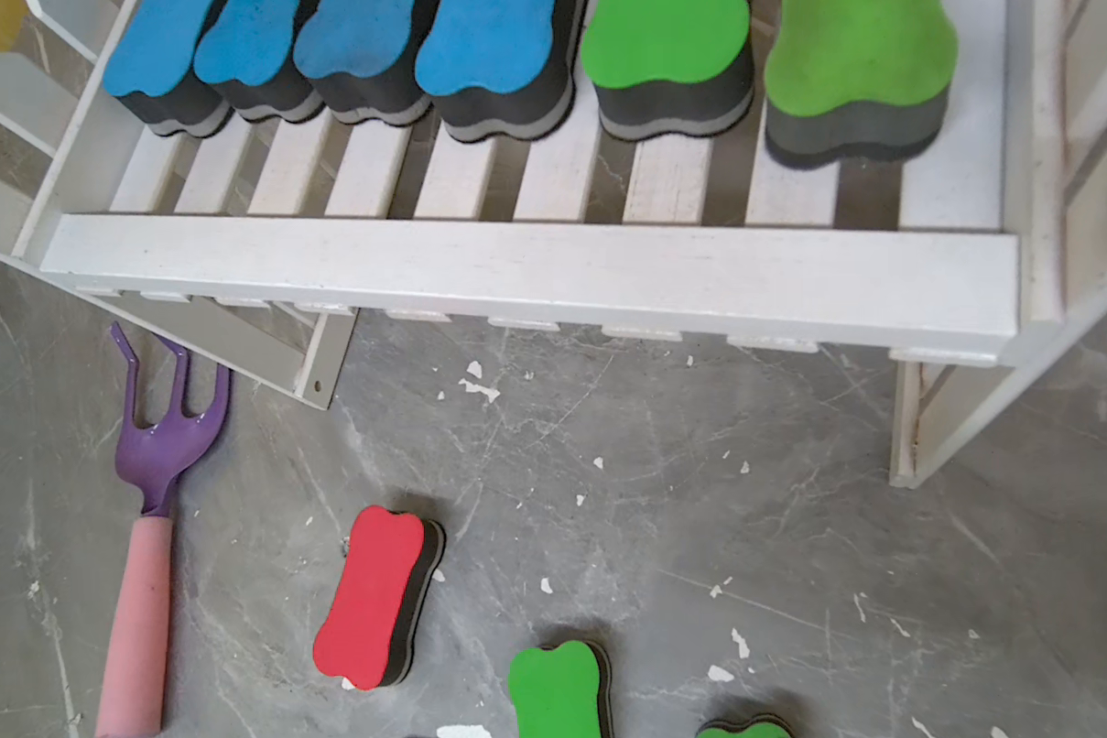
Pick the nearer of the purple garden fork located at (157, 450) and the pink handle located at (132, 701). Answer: The pink handle.
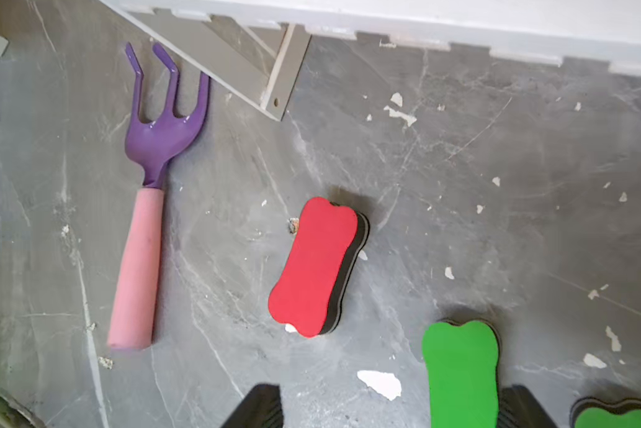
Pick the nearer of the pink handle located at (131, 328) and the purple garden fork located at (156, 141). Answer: The pink handle.
